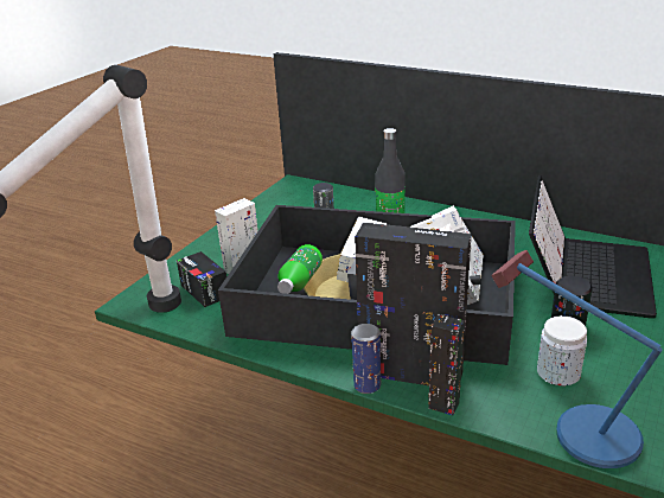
From the lens, the jar at <562, 351> is about 4.1 feet away.
The actual distance between the jar at <562, 351> and the bottle at <299, 269> is close to 1.9 feet.
Judging by eye, the box at <235, 230> is 5.4 feet from the camera.
As for the spot at pixel <294, 215> and the spot at pixel <425, 326>, the farther away is the spot at pixel <294, 215>.
The image puts the spot at pixel <158, 244> at a depth of 4.9 feet.
The image puts the bottle at <299, 269> at a depth of 4.8 feet.
